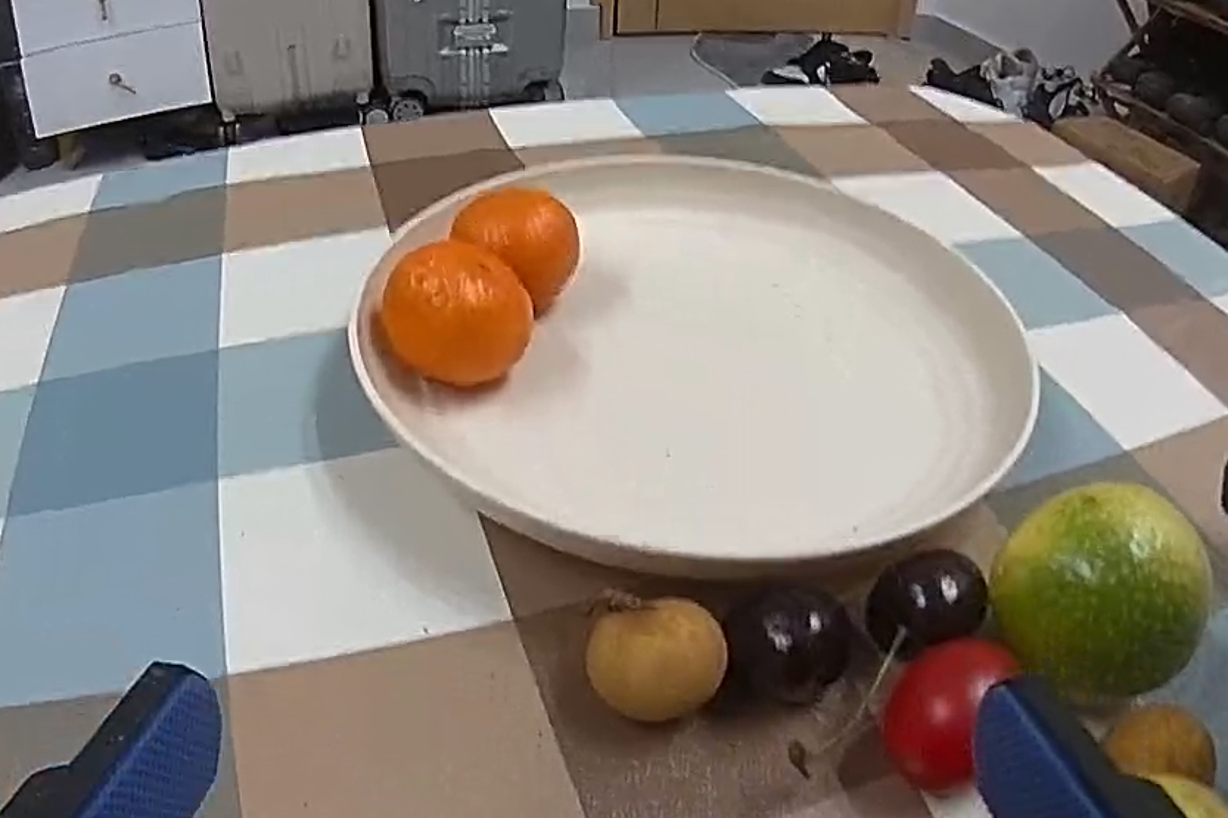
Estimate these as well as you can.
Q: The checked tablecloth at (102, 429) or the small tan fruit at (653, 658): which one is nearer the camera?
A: small tan fruit
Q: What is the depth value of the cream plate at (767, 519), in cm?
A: 24.6
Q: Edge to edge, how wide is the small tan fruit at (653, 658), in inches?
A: 1.2
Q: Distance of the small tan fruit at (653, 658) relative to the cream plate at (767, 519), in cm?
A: 7.4
